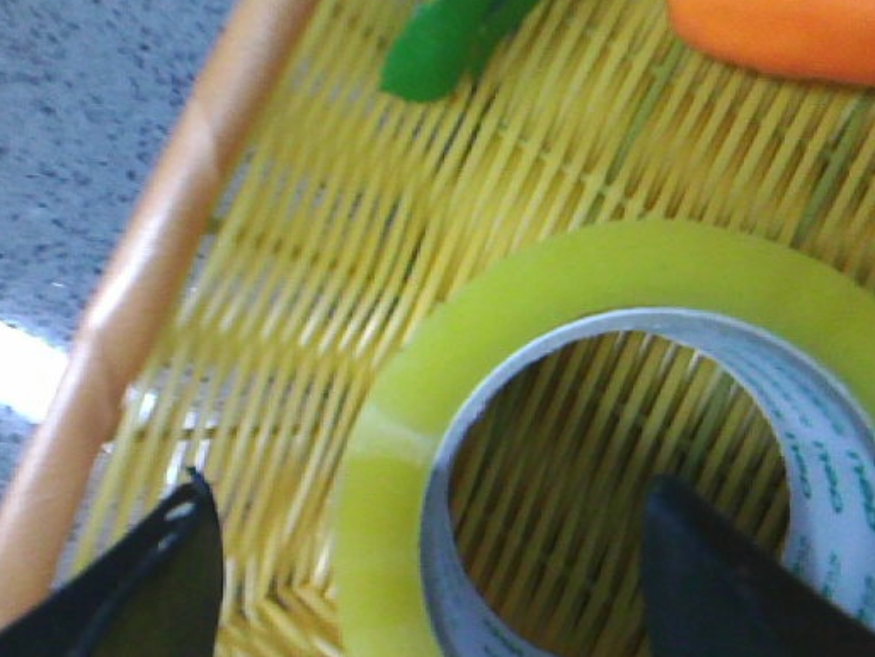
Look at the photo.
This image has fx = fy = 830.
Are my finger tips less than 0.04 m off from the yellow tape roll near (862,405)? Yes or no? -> no
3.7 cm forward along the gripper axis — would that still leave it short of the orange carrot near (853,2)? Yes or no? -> yes
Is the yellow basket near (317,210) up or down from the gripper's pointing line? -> up
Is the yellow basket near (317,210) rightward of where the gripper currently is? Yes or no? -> no
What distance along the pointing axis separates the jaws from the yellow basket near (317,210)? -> 2.9 in
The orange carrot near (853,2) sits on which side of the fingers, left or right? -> right
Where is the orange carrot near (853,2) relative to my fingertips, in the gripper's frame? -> right by 3.4 in; up by 2.8 in; forward by 3.0 in
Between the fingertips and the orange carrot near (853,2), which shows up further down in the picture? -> the fingertips
